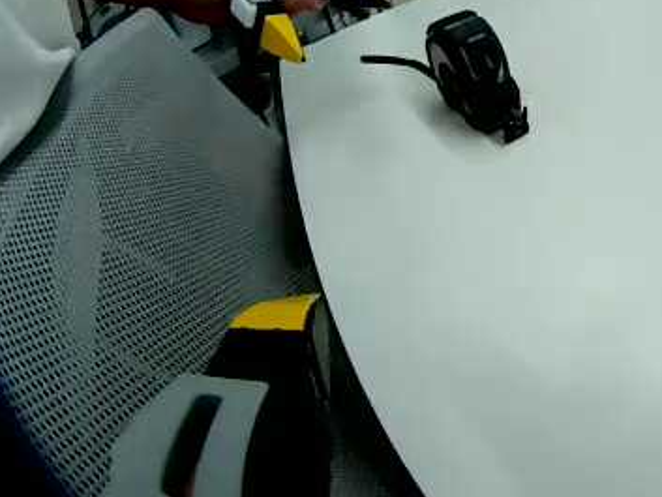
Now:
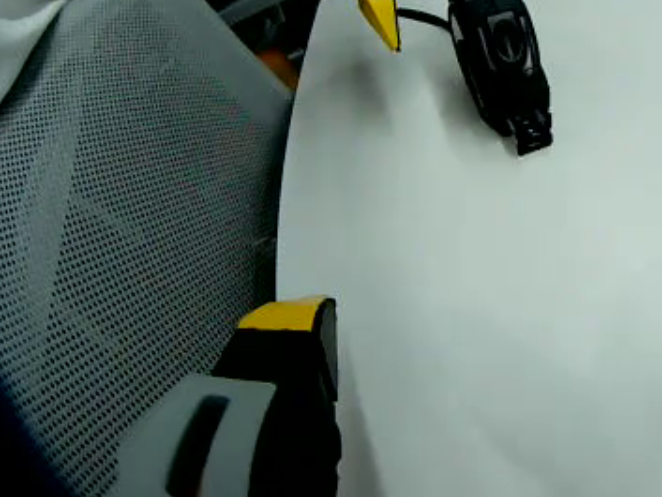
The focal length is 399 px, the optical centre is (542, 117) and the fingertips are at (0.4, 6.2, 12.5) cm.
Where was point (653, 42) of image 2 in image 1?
[588, 50]
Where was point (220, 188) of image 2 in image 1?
[240, 227]
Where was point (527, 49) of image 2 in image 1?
[499, 61]
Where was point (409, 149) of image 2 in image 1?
[410, 155]
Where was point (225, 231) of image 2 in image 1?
[252, 267]
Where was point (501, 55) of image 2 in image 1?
[483, 66]
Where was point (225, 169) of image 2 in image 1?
[241, 209]
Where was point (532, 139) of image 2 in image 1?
[516, 128]
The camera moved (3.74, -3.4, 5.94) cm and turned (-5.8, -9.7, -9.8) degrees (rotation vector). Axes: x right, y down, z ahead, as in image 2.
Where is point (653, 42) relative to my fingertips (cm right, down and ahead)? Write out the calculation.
In image 1: (588, 50)
Lens distortion: too large to triangulate
Depth by eye ≈ 34.2 cm
Right of the camera ≈ 10.0 cm
Down from the camera ≈ -6.8 cm
From the fingertips = (right, down, depth) − fingertips = (10.0, -6.8, 34.2) − (0.4, 6.2, 12.5) = (9.6, -13.0, 21.7) cm
Between the fingers? no
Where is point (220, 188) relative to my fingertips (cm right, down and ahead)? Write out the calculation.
In image 1: (240, 227)
Lens distortion: too large to triangulate
Depth by eye ≈ 20.5 cm
Right of the camera ≈ -22.2 cm
Down from the camera ≈ 4.9 cm
From the fingertips = (right, down, depth) − fingertips = (-22.2, 4.9, 20.5) − (0.4, 6.2, 12.5) = (-22.6, -1.3, 8.0) cm
Between the fingers? no
